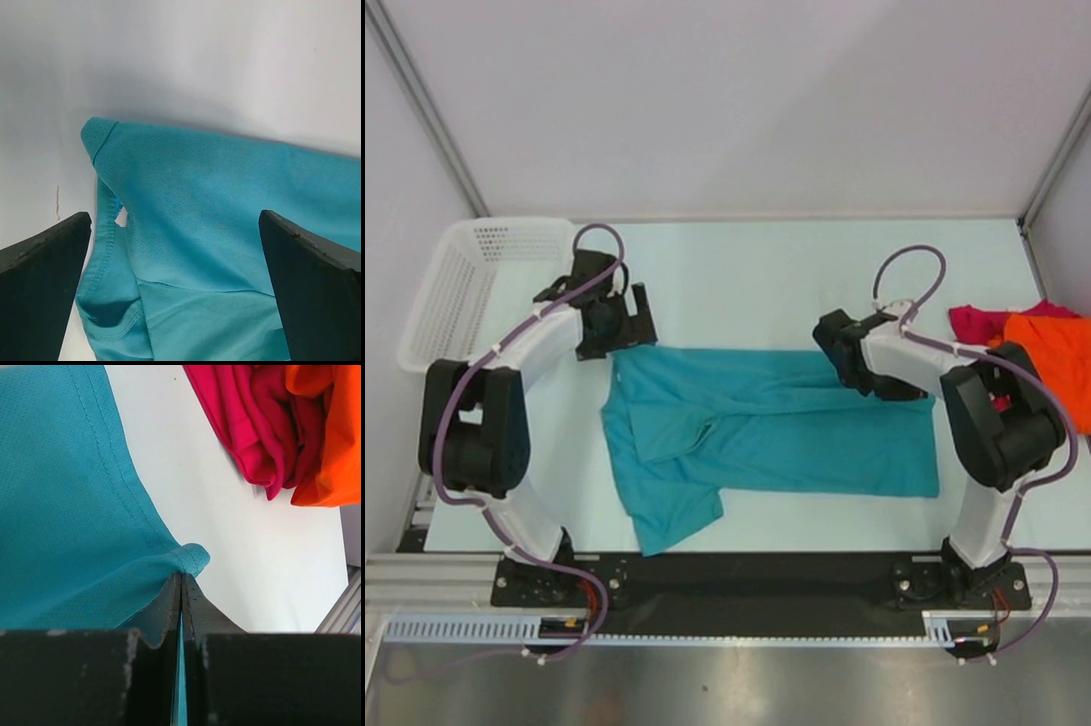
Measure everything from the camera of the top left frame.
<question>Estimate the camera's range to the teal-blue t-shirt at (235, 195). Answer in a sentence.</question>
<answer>The z-distance from the camera to the teal-blue t-shirt at (235, 195) is 200 mm.</answer>
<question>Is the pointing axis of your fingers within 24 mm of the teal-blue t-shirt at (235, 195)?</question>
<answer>no</answer>
